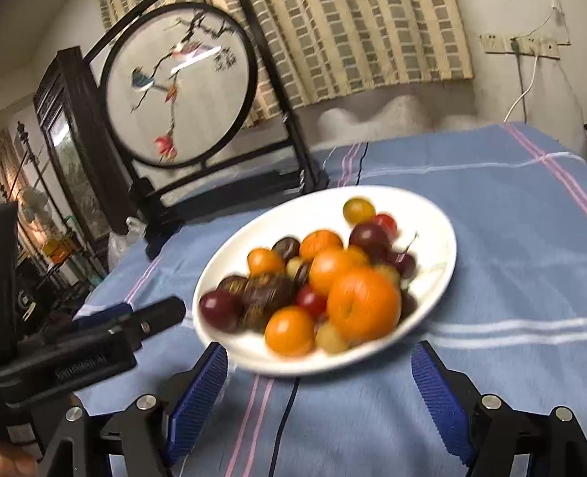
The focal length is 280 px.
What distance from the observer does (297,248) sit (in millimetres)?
286

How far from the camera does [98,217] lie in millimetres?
1466

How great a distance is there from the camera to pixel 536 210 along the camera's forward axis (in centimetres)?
22.8

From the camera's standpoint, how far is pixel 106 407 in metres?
0.220

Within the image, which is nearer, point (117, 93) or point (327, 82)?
point (117, 93)

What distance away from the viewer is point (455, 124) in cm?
86.0

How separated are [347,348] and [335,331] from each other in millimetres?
15

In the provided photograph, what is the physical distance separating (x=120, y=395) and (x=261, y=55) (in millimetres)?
457

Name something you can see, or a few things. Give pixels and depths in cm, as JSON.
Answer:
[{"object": "smaller orange", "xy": [290, 331], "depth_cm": 18.4}, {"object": "biggest orange", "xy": [363, 303], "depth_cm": 14.6}]

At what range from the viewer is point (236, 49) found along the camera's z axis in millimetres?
350

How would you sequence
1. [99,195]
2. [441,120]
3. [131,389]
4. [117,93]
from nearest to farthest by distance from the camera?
[131,389] < [117,93] < [441,120] < [99,195]

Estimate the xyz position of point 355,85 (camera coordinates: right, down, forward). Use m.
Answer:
(0.195, -0.524, 0.838)

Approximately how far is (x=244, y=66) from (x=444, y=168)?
1.121 feet

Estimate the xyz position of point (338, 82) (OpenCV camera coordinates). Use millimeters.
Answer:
(139, -536, 843)

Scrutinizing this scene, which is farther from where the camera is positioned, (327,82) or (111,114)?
(327,82)

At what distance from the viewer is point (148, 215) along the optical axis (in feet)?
1.726

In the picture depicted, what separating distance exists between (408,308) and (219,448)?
172mm

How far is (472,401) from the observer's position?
6.2 centimetres
